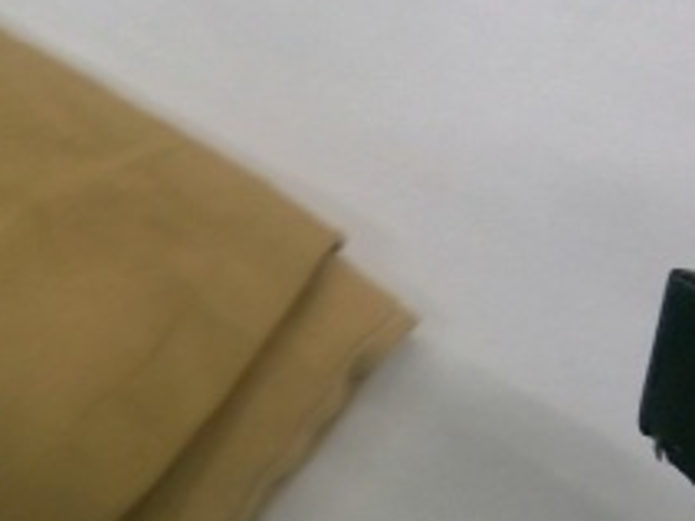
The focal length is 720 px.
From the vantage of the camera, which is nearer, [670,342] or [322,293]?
[670,342]

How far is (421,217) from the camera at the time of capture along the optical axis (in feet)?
0.477

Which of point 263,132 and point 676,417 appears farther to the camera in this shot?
point 263,132

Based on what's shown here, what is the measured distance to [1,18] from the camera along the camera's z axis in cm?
15.8

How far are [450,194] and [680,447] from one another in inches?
2.65

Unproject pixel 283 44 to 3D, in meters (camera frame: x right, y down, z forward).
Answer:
(-0.015, -0.048, 0.158)

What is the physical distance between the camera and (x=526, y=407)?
13.4 cm

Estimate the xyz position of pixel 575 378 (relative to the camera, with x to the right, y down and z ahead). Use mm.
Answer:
(40, 21, 137)

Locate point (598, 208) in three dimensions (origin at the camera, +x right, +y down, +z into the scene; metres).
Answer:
(0.048, -0.010, 0.149)

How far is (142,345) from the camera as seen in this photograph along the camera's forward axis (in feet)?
0.371

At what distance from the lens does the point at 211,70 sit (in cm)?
15.5

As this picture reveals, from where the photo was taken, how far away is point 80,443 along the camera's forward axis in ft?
0.347

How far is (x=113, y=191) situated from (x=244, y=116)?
3.6 cm

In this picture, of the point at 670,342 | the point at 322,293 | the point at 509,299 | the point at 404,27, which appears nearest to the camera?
the point at 670,342

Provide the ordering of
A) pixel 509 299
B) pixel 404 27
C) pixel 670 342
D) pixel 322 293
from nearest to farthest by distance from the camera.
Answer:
1. pixel 670 342
2. pixel 322 293
3. pixel 509 299
4. pixel 404 27

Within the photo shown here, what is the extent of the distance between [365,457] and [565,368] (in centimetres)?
4.0

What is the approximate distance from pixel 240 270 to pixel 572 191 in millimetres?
71

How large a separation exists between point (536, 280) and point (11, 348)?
97 millimetres

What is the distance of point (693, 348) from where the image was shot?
0.297ft

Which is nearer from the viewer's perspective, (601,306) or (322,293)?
(322,293)

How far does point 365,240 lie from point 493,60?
0.051m

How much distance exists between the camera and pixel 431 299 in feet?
0.458

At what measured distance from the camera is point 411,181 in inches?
5.83
